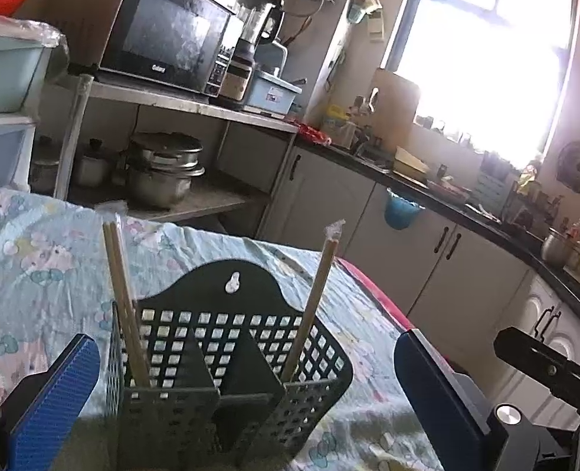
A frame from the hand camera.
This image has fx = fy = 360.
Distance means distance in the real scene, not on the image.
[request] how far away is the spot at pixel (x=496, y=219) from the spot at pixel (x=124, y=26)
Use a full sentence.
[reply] In the real scene, the spot at pixel (x=124, y=26) and the spot at pixel (x=496, y=219) are separated by 1.83m, point to point.
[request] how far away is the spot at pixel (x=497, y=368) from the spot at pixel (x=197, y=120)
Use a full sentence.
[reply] In the real scene, the spot at pixel (x=197, y=120) and the spot at pixel (x=497, y=368) are separated by 1.69m, point to point.
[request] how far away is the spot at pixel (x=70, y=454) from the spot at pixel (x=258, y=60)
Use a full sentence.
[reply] In the real scene, the spot at pixel (x=258, y=60) and the spot at pixel (x=70, y=454) are separated by 1.48m, point to point.
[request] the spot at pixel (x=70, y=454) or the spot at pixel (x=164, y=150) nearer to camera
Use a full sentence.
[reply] In this photo, of the spot at pixel (x=70, y=454) and the spot at pixel (x=164, y=150), the one closer to the camera is the spot at pixel (x=70, y=454).
